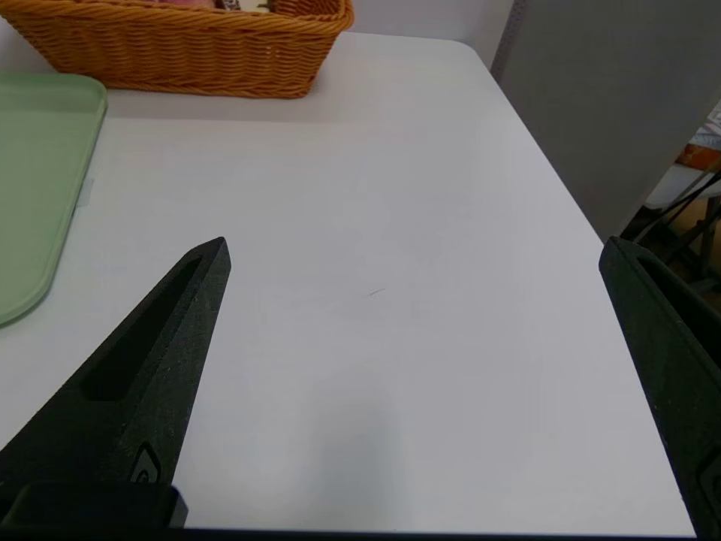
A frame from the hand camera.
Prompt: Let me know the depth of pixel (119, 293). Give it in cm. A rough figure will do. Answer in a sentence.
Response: The depth is 30 cm.

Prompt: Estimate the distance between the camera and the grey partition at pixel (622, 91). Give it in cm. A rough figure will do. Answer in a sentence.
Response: The grey partition at pixel (622, 91) sits about 76 cm away.

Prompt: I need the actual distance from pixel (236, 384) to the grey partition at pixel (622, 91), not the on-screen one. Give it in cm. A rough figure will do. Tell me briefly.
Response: Roughly 77 cm in a straight line.

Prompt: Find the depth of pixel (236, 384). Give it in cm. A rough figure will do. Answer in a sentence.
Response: Its depth is about 27 cm.

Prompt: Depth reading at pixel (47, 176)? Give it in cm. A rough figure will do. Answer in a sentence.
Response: Its depth is about 36 cm.

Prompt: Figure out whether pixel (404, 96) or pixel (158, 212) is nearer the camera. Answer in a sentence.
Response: Pixel (158, 212) is closest.

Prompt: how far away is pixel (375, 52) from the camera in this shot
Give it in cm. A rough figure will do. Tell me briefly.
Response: 57 cm or so.

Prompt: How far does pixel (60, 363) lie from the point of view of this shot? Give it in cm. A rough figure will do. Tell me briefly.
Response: Around 27 cm.

